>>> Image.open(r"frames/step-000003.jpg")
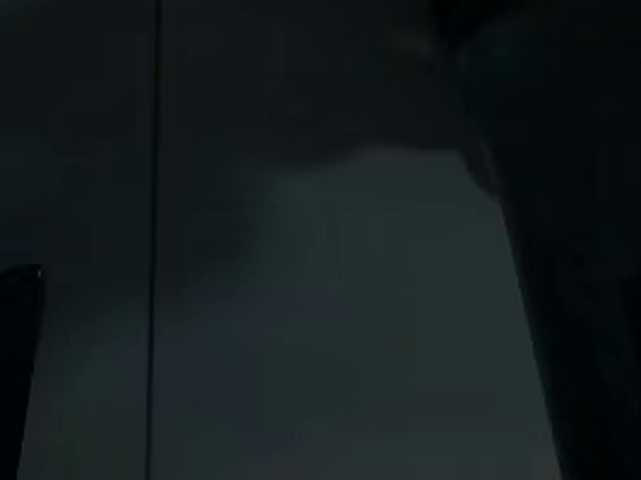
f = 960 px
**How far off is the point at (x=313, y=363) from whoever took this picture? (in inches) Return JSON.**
{"answer_in": 24.0}

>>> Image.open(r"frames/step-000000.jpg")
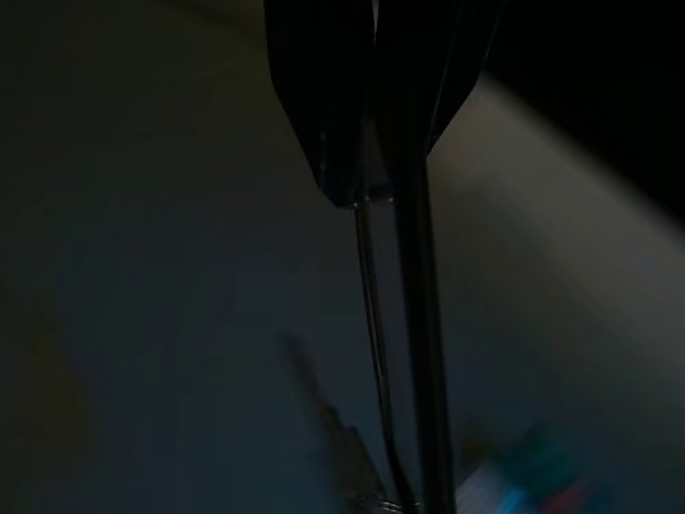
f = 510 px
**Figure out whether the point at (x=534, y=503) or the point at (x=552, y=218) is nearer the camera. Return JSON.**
{"answer": "point at (x=534, y=503)"}

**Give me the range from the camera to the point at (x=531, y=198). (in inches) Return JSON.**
{"answer_in": 34.2}

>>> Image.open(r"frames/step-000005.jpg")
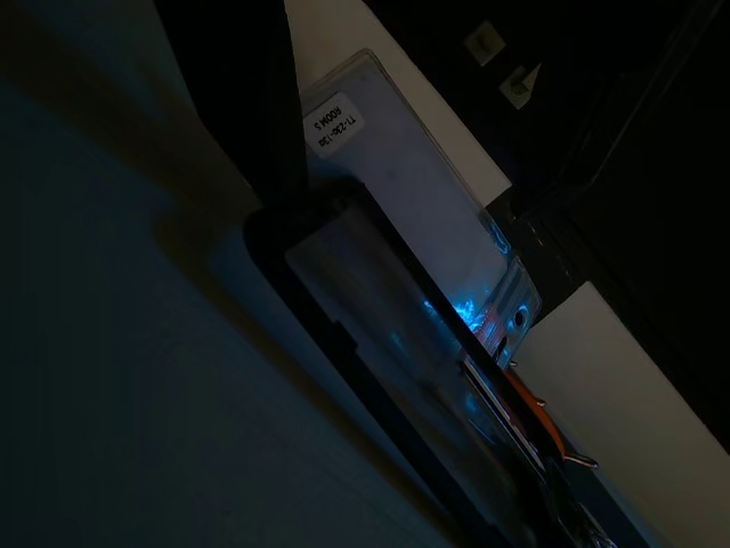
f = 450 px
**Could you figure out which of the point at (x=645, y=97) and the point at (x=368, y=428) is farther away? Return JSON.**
{"answer": "point at (x=368, y=428)"}

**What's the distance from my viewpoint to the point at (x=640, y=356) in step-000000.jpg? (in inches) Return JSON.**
{"answer_in": 35.3}

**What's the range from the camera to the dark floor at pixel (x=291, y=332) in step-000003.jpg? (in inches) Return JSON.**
{"answer_in": 23.7}

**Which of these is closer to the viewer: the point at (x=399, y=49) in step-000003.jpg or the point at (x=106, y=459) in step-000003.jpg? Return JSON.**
{"answer": "point at (x=399, y=49) in step-000003.jpg"}

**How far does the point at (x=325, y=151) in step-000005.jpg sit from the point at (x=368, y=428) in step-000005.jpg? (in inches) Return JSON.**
{"answer_in": 2.8}

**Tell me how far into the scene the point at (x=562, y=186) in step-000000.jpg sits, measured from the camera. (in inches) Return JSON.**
{"answer_in": 33.7}

